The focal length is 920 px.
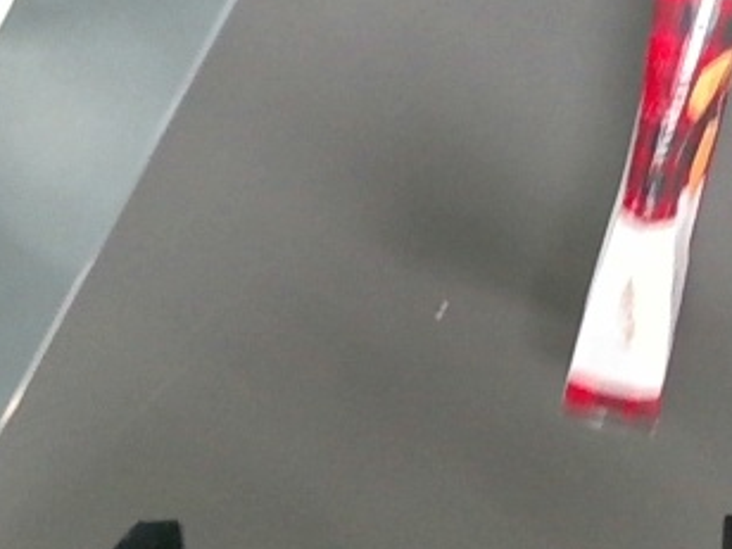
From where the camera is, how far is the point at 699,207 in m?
0.43

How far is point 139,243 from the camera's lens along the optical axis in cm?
53.9

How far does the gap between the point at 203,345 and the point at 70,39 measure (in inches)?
41.00

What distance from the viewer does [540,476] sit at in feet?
1.67

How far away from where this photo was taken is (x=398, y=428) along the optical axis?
527mm

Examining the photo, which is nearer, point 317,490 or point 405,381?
point 405,381

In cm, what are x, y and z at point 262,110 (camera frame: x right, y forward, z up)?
(-5.2, 49.1, 8.6)

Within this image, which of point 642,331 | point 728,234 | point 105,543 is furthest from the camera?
point 105,543

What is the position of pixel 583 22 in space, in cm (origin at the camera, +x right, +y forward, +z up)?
(10.4, 42.6, 12.0)

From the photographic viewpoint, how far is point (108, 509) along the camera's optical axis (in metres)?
0.61

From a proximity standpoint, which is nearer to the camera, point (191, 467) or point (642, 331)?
point (642, 331)

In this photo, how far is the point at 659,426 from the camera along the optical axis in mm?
479

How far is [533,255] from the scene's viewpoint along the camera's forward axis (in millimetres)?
470

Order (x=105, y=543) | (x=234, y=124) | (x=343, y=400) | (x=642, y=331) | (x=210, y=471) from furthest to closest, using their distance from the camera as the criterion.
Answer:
(x=105, y=543) → (x=210, y=471) → (x=343, y=400) → (x=234, y=124) → (x=642, y=331)

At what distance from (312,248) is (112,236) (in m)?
0.12

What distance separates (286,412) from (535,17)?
0.864 feet

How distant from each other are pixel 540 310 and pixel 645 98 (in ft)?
0.52

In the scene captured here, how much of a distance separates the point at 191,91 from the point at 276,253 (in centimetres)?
9.6

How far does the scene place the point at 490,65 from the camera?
1.462 ft

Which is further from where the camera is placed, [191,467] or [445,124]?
[191,467]

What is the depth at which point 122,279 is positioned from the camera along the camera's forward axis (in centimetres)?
55.0

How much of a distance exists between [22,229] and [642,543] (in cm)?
129.2

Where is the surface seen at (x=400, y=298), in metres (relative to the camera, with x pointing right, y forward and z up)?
(0.020, 0.501, -0.012)
